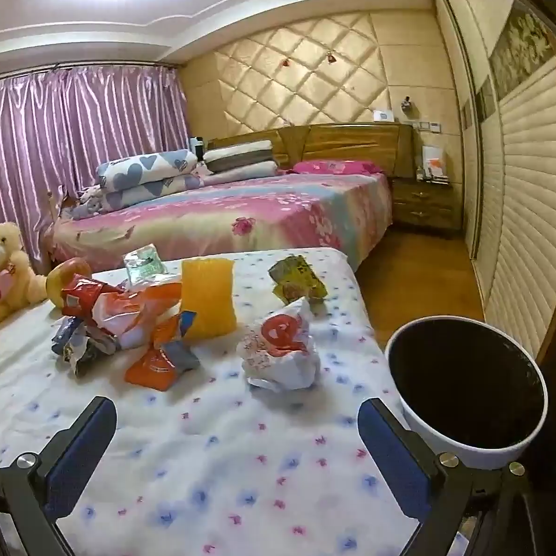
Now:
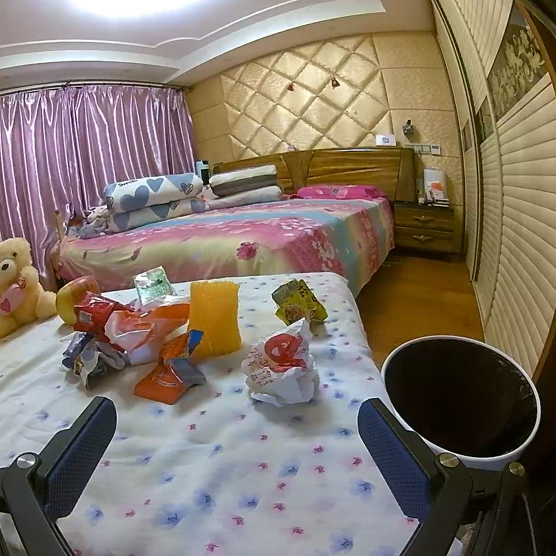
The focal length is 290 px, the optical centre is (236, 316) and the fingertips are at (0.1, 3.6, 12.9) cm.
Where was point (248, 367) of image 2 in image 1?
[244, 350]
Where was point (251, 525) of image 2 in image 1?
[250, 525]
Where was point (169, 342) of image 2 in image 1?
[160, 325]
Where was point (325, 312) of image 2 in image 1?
[325, 290]
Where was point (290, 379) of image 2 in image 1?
[289, 364]
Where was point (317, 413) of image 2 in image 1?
[318, 399]
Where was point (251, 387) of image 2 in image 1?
[248, 372]
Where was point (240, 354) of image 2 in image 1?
[236, 335]
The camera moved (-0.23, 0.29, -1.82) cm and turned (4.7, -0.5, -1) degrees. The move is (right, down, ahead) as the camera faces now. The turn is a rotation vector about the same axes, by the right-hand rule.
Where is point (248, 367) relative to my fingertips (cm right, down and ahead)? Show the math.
Same point in image 1: (244, 350)
Lens distortion: small
Without the rotation = (244, 350) rotated by (-4.7, 0.5, 1) degrees = (246, 375)
Shift in y = 375 - 367 = 8 px, too small to triangulate
Depth by eye ≈ 24.7 cm
Right of the camera = (x - centre x) × depth / focal length = (248 - 236) × 24.7 / 290 = 1.0 cm
Down from the camera = (y - centre y) × depth / focal length = (367 - 316) × 24.7 / 290 = 4.3 cm
Offset = (right, down, depth) - fingertips = (1.0, 4.3, 24.7) - (0.1, 3.6, 12.9) = (0.9, 0.7, 11.8) cm
Between the fingers? no
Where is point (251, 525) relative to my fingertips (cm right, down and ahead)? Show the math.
Same point in image 1: (250, 525)
Lens distortion: large, but it has little effect on this depth
Without the rotation = (250, 525) rotated by (-4.7, 0.5, 1) degrees = (249, 564)
Shift in y = 564 - 525 = 39 px
Pixels from centre = 564 - 316 = 248 px
Depth = (focal length × move down - pixels from centre × move ahead) / shift = (290 × 0.29 - 248 × (-1.82)) / 39 = (84.1 - (-451.36)) / 39 = 535.46 / 39 = 13.7 cm
Right of the camera ≈ 0.9 cm
Down from the camera ≈ 12.2 cm
Offset = (right, down, depth) - fingertips = (0.9, 12.2, 13.7) - (0.1, 3.6, 12.9) = (0.8, 8.6, 0.8) cm
Between the fingers? no
